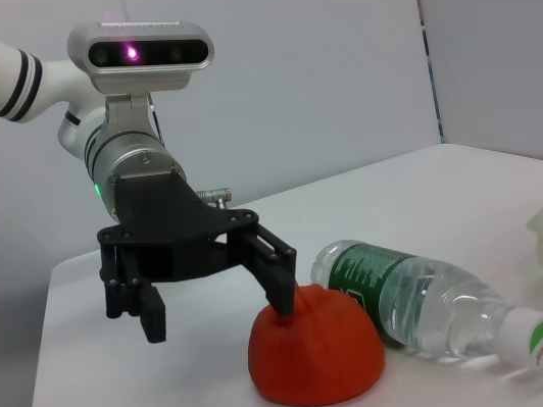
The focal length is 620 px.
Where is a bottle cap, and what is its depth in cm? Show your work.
Pixel: (521, 329)
Edge pixels: (520, 307), (520, 366)
Size in the image = 366 - 307 = 59 px
Physical size ≈ 3.2 cm
Depth = focal length · physical size / size in the image = 620 · 3.2 / 59 = 33.6 cm
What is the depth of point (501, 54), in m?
0.767
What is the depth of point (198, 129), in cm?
86.4
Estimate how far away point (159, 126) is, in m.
0.853
